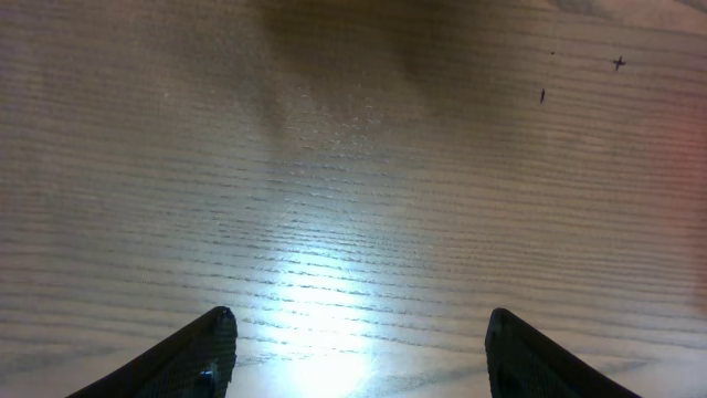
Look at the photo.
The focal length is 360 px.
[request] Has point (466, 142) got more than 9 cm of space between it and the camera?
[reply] Yes
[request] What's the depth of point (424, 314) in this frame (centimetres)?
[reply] Looks like 19 cm.
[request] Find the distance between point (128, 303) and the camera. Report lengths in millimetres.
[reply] Maybe 173 mm.
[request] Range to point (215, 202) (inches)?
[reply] About 6 in.
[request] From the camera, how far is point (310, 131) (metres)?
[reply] Somewhere near 0.16 m.
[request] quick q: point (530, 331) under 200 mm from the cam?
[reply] Yes
